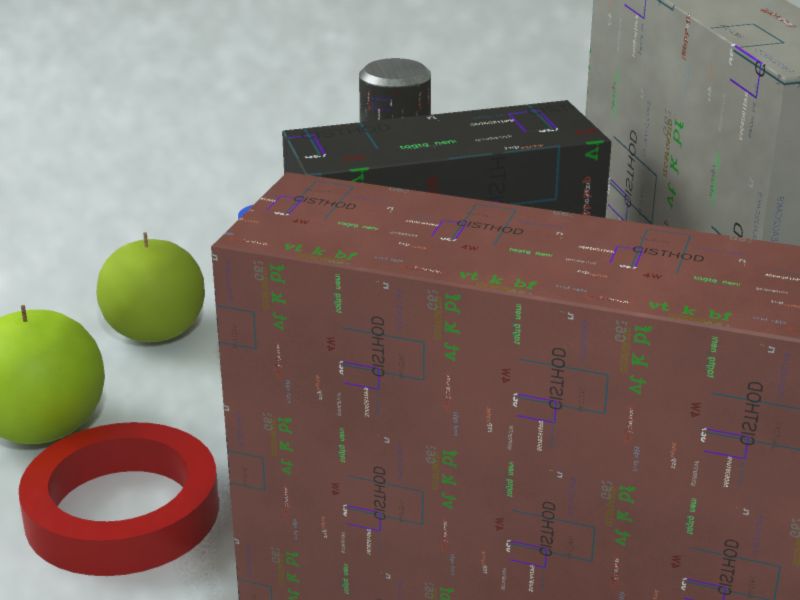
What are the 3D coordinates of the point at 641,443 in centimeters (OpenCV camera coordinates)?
(7.2, 4.3, 40.4)

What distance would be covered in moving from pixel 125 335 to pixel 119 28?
2.273 feet

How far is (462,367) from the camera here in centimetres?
41.2

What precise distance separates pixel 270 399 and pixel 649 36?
358mm

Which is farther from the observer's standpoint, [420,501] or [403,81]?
[403,81]

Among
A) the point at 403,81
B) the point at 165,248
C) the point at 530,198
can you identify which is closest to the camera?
the point at 530,198

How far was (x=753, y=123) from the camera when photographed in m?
0.62

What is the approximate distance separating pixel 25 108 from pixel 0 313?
397 mm

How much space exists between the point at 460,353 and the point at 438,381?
0.044 feet

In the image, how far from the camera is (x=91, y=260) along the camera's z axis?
40.34 inches

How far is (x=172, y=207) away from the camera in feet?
3.62

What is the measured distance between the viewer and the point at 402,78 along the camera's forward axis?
3.219ft

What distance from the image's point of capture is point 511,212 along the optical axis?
441mm

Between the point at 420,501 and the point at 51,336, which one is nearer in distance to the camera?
the point at 420,501

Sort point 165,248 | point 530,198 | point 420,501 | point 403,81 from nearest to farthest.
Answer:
point 420,501 → point 530,198 → point 165,248 → point 403,81

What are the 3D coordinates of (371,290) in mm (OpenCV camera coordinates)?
(-9, -3, 410)

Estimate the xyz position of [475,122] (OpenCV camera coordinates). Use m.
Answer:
(0.040, -0.093, 0.712)

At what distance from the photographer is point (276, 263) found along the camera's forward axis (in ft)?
1.37

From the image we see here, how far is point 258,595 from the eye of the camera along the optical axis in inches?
19.21

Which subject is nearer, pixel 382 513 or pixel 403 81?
pixel 382 513

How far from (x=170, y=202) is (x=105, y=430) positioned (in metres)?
0.36

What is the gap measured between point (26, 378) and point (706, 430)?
484 millimetres

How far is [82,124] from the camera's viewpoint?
1259 mm
